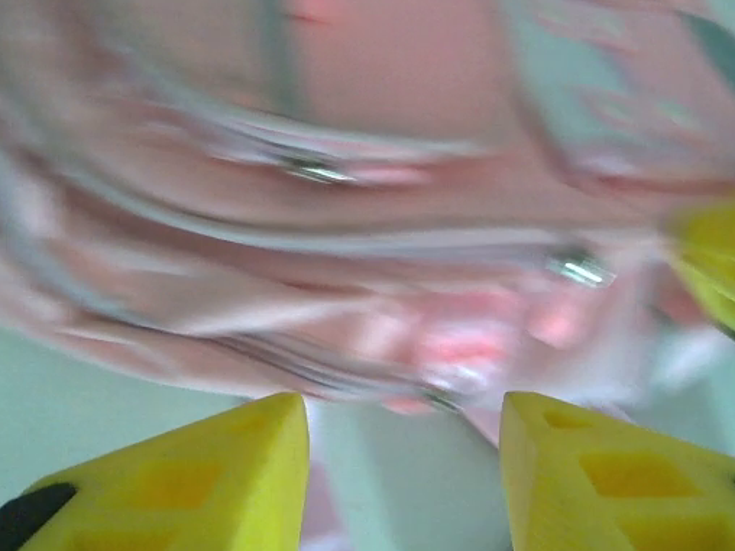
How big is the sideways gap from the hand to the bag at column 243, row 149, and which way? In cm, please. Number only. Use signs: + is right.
-4.6

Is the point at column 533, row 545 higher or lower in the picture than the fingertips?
lower

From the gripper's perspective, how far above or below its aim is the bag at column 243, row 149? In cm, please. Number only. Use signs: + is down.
-1.6

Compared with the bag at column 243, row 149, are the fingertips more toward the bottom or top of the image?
bottom

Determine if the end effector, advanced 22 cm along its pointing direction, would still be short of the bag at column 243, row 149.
no

